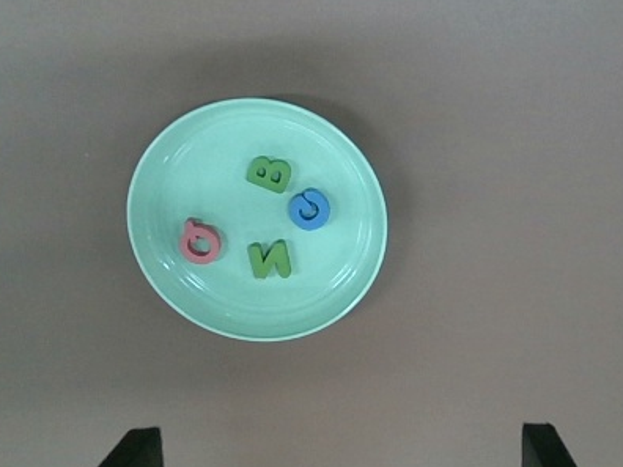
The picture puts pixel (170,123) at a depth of 47.8 cm.
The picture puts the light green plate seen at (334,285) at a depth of 50.4 cm.
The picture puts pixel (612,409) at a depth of 52.7 cm.
